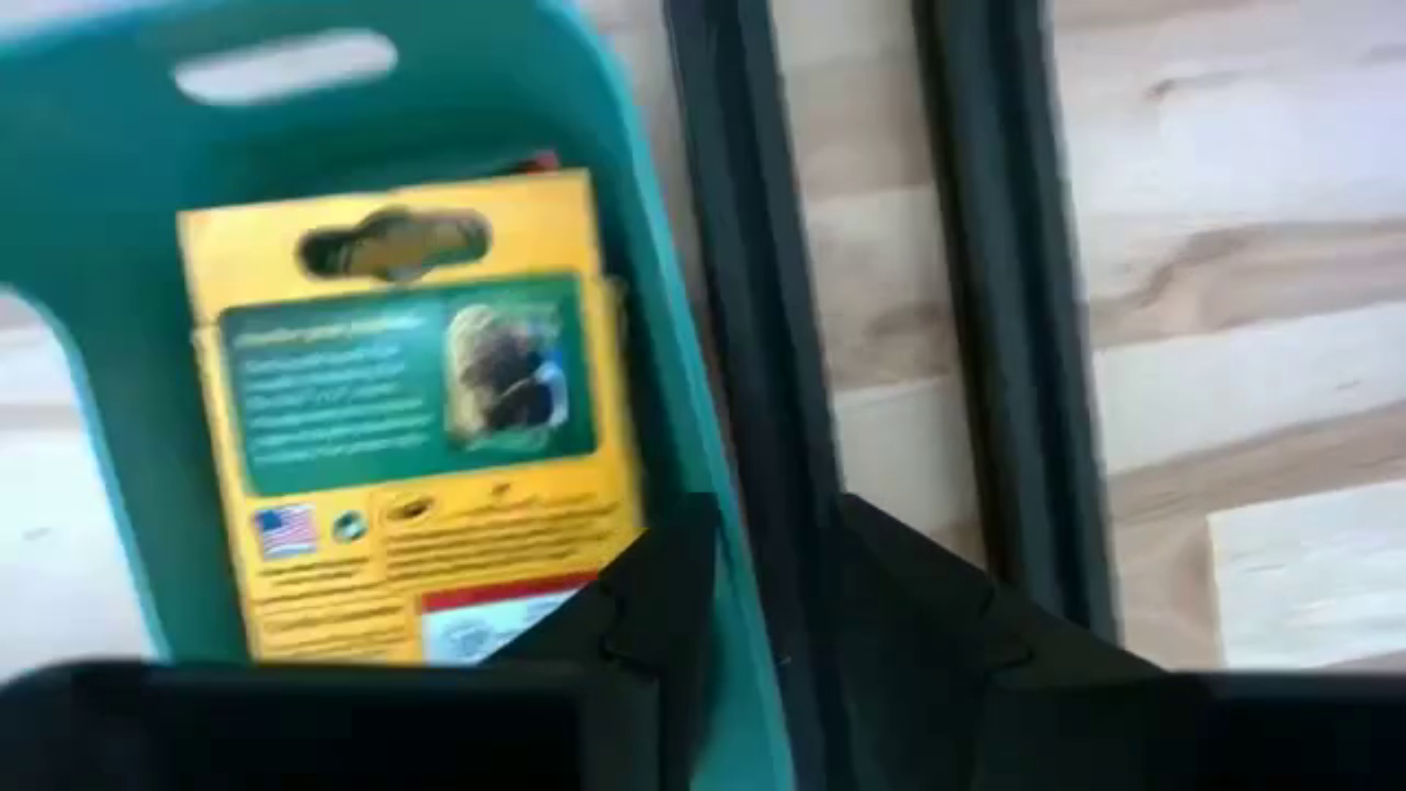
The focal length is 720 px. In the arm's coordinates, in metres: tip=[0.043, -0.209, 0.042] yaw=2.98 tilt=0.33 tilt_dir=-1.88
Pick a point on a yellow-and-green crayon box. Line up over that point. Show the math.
Yellow-and-green crayon box: at (407, 343)
Going straight down, the gripper lands at: (741, 476)
Offset right in the picture ≈ -0.057 m
Offset up in the picture ≈ 0.027 m
Picture right, in the arm's axes = (cos(yaw), sin(yaw)) = (cos(2.98), sin(2.98)) = (-0.987, 0.161)
Picture up, in the arm's axes = (-sin(yaw), cos(yaw)) = (-0.161, -0.987)
Move = offset right × picture right + offset up × picture up = -0.057 × (-0.987, 0.161) + 0.027 × (-0.161, -0.987) = (0.052, -0.036) m
New position = tip + move = (0.043, -0.209) + (0.052, -0.036) = (0.095, -0.245) m
Length of the move = √(0.052² + (-0.036)²) = 0.063 m
Lined up already (within 0.02 m)? 0.063 ≥ 0.02, so no
